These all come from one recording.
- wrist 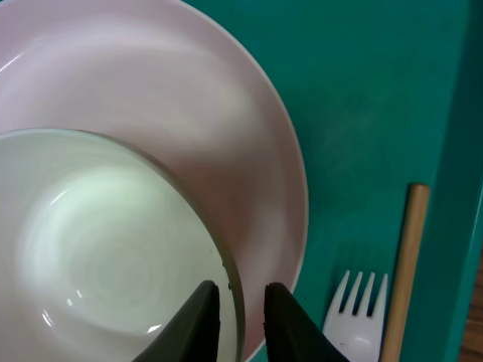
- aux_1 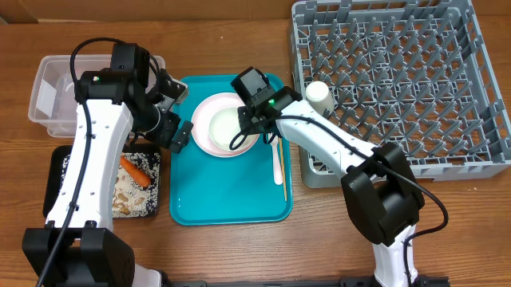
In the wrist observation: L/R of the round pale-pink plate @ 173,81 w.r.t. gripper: left
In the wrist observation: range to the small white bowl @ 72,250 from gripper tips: 90 mm
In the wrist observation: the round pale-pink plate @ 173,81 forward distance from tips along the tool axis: 78 mm
